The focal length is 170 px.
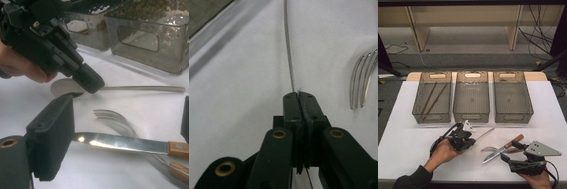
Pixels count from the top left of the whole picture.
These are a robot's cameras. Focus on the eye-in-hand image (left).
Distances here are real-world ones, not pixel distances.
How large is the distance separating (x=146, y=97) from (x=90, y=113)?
3.13 inches

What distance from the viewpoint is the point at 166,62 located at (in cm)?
24.8

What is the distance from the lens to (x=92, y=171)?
0.547 ft

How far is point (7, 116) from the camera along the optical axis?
0.263 metres

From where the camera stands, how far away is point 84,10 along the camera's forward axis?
462mm

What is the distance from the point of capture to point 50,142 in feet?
0.222

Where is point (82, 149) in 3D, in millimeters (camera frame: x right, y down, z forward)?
(-13, 60, 189)

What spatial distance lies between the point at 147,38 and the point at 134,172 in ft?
0.619

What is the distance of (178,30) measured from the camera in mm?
207

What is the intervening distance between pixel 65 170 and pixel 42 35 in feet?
0.484

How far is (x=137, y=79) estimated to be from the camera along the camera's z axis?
264 mm

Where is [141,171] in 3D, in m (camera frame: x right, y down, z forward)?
(0.044, 0.072, 0.155)

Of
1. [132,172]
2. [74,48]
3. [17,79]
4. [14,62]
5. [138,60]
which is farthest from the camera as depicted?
[17,79]

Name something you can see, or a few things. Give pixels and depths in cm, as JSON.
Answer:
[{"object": "metal spoon", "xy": [142, 89], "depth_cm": 24.3}, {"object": "fork", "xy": [111, 116], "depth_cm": 21.5}, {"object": "wood-handled knife", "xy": [123, 142], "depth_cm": 16.4}]

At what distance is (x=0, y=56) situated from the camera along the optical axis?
211mm

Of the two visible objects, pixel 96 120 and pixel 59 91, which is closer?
pixel 96 120

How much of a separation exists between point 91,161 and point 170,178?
0.252ft

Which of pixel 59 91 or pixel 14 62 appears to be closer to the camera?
pixel 14 62
